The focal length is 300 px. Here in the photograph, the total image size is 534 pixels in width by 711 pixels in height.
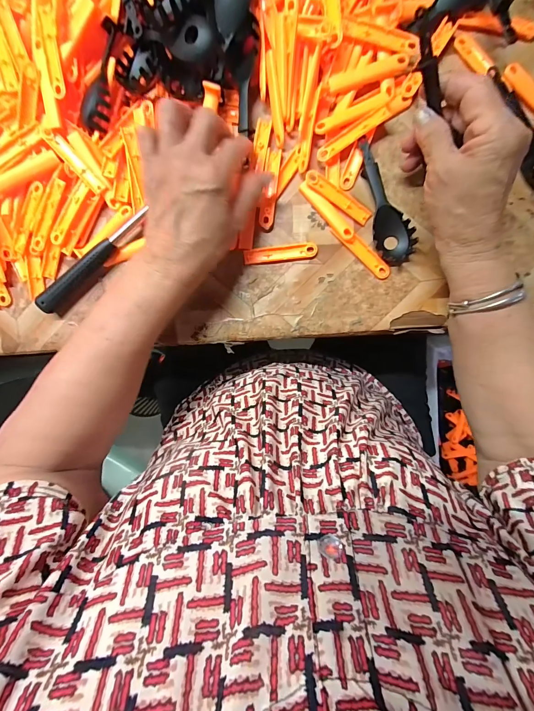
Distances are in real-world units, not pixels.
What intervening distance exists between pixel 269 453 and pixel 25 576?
16.0 centimetres

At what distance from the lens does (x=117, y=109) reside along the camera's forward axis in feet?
1.020

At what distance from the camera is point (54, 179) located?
310mm

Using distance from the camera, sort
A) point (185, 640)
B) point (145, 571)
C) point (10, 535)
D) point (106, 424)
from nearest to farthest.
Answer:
point (185, 640), point (145, 571), point (10, 535), point (106, 424)

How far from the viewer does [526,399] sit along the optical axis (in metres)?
0.266

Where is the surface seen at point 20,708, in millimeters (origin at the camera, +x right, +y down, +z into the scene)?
(-102, 146, 126)

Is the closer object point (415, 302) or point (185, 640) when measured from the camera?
point (185, 640)

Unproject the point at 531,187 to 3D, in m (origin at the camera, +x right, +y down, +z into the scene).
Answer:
(0.263, -0.167, 0.303)

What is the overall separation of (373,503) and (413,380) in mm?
374

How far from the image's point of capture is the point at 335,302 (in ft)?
1.066

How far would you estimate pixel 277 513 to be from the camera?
0.632ft

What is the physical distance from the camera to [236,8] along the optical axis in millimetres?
270

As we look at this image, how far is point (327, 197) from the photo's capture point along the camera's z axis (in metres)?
0.311

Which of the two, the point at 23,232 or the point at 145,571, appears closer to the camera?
the point at 145,571

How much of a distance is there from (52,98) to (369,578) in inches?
18.24

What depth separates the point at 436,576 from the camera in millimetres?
164

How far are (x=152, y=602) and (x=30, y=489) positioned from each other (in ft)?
0.436

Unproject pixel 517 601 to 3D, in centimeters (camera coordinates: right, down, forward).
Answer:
(13.2, 12.9, 16.0)

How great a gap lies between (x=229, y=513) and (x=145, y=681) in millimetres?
81

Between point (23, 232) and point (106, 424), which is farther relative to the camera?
point (23, 232)

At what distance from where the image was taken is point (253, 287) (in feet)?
1.071

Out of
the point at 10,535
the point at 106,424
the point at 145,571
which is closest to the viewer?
the point at 145,571

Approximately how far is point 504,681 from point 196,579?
0.475 feet
